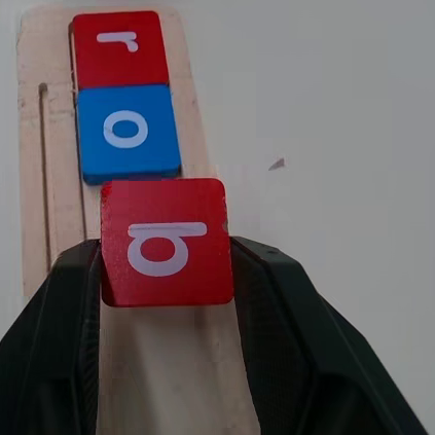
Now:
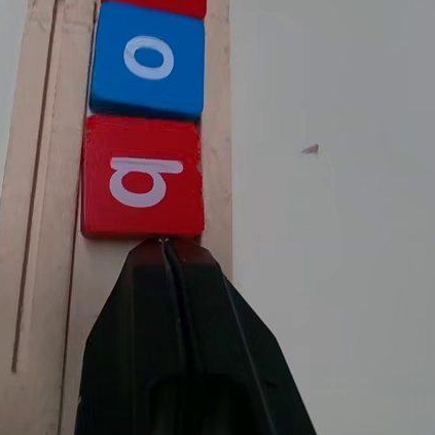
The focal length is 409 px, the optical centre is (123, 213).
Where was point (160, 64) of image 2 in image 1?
[136, 132]
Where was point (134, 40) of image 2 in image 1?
[110, 117]
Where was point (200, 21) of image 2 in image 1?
[164, 85]
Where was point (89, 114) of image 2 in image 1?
[87, 188]
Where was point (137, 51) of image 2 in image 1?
[114, 126]
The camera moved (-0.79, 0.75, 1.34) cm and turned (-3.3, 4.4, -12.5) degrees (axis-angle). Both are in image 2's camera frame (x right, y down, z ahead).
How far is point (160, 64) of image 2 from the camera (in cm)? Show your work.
Match in image 1: (136, 132)
Lens distortion: small
With the camera's turn undone = (136, 132) rotated by (3.3, -4.4, 12.5) degrees = (125, 109)
Disparity in y = 109 - 64 = 45 px
Pixels from centre = 109 - 213 = -104 px
Depth = (focal length × move down - pixels from centre × move ahead) / disparity = (409 × 0.75 - (-104) × 1.34) / 45 = (306.75 - (-139.36)) / 45 = 446.11 / 45 = 9.9 cm
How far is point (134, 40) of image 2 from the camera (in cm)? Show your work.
Match in image 1: (110, 117)
Lens distortion: small
With the camera's turn undone = (110, 117) rotated by (3.3, -4.4, 12.5) degrees = (102, 88)
Disparity in y = 88 - 40 = 48 px
Pixels from centre = 88 - 213 = -125 px
Depth = (focal length × move down - pixels from centre × move ahead) / disparity = (409 × 0.75 - (-125) × 1.34) / 48 = (306.75 - (-167.5)) / 48 = 474.25 / 48 = 9.9 cm
